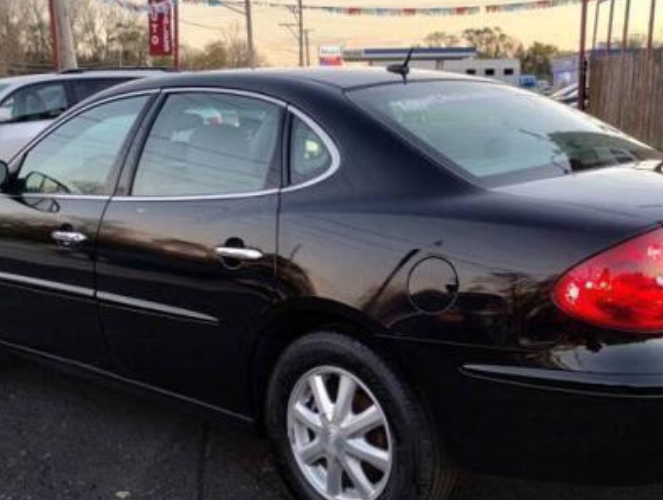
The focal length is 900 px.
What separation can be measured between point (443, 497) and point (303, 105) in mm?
1453

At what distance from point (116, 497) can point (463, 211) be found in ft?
5.96

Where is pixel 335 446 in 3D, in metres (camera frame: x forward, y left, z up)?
(3.00, -0.01, -0.67)

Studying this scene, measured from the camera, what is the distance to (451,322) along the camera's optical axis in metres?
2.60

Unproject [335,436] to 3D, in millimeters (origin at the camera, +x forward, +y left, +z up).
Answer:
(2993, -14, -630)

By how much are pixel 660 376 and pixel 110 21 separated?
8252 cm

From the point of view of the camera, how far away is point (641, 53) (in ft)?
51.1

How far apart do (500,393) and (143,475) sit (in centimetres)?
175

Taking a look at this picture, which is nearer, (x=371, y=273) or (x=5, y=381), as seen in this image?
(x=371, y=273)

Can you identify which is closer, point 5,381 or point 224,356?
point 224,356

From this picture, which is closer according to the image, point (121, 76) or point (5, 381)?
point (5, 381)

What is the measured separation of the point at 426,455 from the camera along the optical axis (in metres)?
2.76

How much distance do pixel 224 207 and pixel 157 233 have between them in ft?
1.14

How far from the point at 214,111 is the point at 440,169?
3.57 feet

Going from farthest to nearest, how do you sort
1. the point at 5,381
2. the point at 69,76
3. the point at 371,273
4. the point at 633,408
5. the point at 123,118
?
the point at 69,76 > the point at 5,381 > the point at 123,118 > the point at 371,273 > the point at 633,408

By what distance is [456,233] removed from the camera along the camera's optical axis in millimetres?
2637

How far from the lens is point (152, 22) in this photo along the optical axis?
29.1 meters

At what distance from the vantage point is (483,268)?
101 inches

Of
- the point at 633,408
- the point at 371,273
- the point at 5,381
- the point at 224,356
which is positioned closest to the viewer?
the point at 633,408

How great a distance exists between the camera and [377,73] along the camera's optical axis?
3697 millimetres

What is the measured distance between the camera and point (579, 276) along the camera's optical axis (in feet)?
7.92

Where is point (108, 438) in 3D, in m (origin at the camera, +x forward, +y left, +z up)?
(4.06, 1.01, -0.86)

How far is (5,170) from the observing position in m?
4.35
